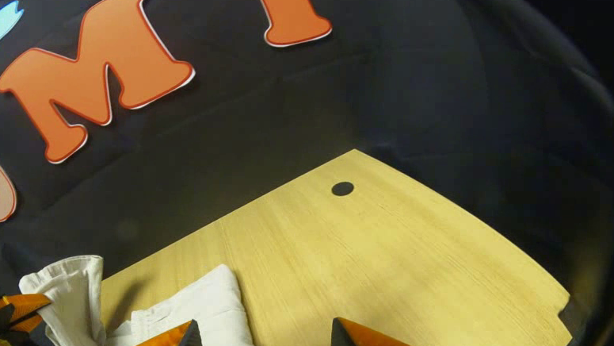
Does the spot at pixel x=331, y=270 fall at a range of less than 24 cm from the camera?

No.

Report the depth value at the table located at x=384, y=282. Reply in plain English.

Estimated at 34.5 cm.

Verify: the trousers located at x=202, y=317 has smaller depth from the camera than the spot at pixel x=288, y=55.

Yes.

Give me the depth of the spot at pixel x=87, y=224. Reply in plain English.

Roughly 43.7 cm.

